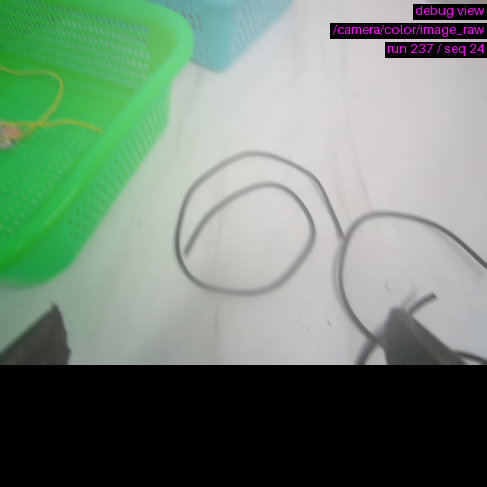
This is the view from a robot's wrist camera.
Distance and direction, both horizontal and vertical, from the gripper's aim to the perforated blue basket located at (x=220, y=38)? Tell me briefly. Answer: I'd say 0.6 centimetres to the left and 2.6 centimetres up.
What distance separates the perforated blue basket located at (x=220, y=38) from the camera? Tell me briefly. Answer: 34.7 centimetres from the camera.
